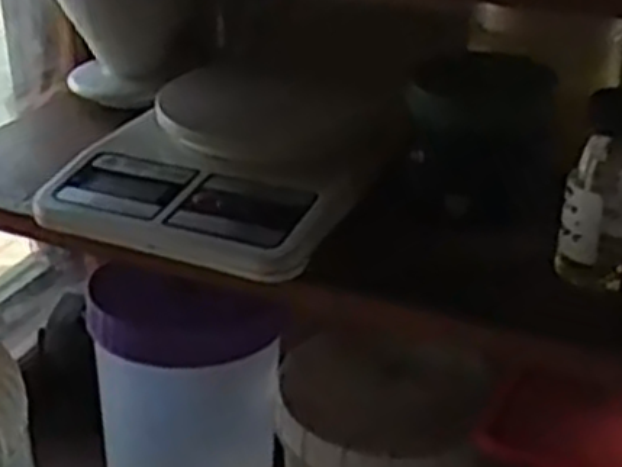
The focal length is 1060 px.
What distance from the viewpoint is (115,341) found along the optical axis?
62.1 centimetres

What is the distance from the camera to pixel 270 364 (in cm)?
67.7

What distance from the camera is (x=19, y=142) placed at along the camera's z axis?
27.59 inches

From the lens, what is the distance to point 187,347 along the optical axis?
25.00 inches

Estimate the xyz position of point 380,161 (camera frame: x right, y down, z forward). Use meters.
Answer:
(0.037, -0.038, 0.575)

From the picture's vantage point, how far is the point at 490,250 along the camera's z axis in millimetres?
586

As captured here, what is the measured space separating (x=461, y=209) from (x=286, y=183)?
9.7cm

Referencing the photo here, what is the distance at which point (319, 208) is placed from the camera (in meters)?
0.556

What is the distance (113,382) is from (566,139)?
0.315m

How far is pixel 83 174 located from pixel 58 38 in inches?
9.37

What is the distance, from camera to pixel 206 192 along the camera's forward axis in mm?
583

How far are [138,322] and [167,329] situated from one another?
1.9 cm

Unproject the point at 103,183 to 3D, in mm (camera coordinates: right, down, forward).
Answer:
(-117, -28, 592)

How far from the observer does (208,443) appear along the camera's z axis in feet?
2.235

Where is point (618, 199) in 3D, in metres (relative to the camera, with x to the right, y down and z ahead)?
(0.152, -0.017, 0.539)

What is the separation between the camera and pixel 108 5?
722 mm

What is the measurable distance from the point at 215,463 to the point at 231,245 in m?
0.204
